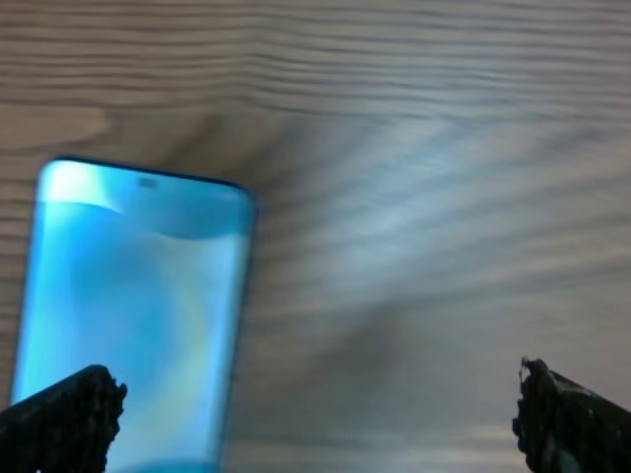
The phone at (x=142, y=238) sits 9 cm from the gripper's fingertips.
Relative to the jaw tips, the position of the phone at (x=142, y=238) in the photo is higher.
